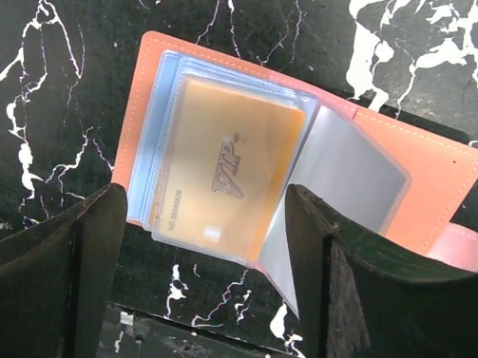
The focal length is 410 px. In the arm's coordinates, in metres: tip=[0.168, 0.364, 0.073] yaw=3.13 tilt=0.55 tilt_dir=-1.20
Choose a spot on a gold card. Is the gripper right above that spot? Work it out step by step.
Gold card: pixel (236, 131)
Spot straight below the gripper: (228, 147)
Offset right in the image ≈ 0.004 m
Offset up in the image ≈ 0.008 m
Image right, in the arm's axes = (cos(yaw), sin(yaw)) = (cos(3.13), sin(3.13)) = (-1.000, 0.012)
Image up, in the arm's axes = (-sin(yaw), cos(yaw)) = (-0.012, -1.000)
Move = offset right × image right + offset up × image up = 0.004 × (-1.000, 0.012) + 0.008 × (-0.012, -1.000) = (-0.004, -0.008) m
Goal = tip + move = (0.168, 0.364) + (-0.004, -0.008) = (0.164, 0.356) m
Length of the move = √((-0.004)² + (-0.008)²) = 0.009 m
Lined up (within 0.02 m)? 0.009 < 0.02, so yes
